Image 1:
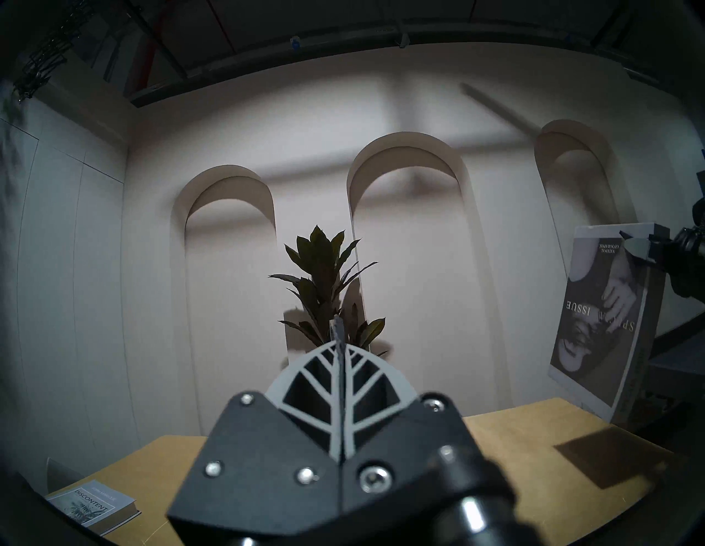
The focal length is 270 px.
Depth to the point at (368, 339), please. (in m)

1.53

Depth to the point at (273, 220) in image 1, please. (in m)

1.92

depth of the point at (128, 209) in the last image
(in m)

1.83

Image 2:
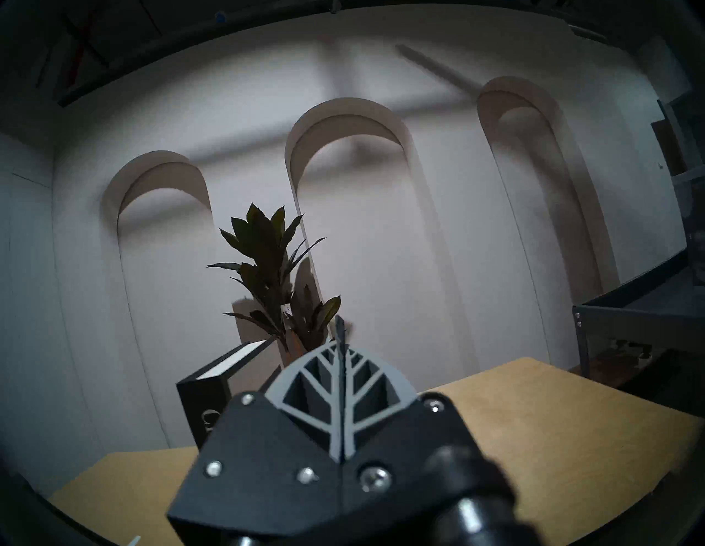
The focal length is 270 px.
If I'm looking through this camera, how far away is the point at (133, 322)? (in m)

1.64

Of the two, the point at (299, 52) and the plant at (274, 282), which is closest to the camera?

plant at (274, 282)

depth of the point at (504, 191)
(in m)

1.59

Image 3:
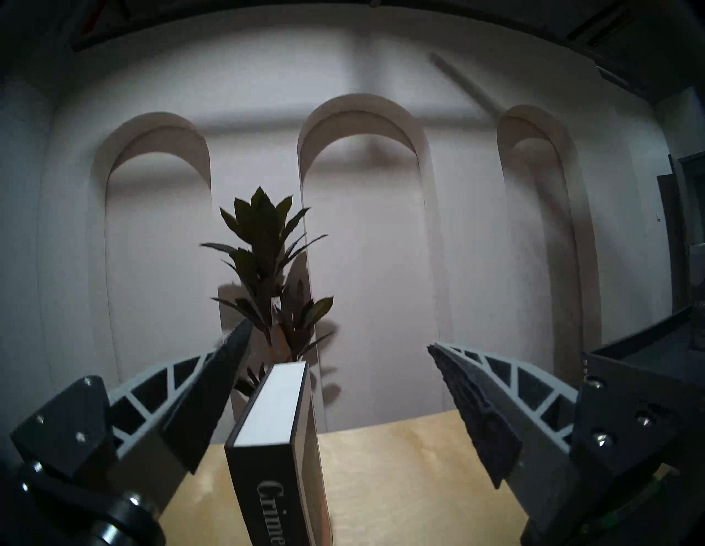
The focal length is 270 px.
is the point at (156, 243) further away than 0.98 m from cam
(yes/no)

yes

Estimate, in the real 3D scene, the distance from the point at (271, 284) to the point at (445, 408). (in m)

1.41

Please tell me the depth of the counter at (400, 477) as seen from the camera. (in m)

0.42

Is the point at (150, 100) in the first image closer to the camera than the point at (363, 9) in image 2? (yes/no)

no

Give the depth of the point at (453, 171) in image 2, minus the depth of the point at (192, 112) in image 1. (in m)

-0.33

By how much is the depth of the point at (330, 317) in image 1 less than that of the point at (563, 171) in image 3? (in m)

0.49

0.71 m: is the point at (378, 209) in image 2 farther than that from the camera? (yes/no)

yes

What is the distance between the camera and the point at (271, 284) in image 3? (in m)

1.20

